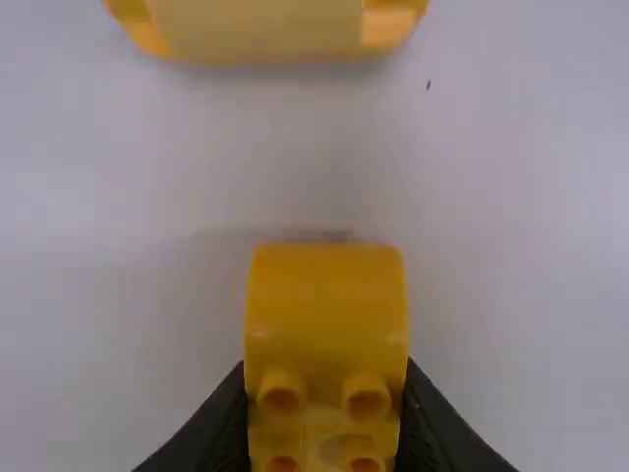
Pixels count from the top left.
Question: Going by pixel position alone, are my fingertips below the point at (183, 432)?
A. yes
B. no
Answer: B

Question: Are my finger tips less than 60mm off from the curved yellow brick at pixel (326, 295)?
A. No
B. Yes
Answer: B

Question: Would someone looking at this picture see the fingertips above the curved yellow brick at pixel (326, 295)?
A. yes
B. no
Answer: B

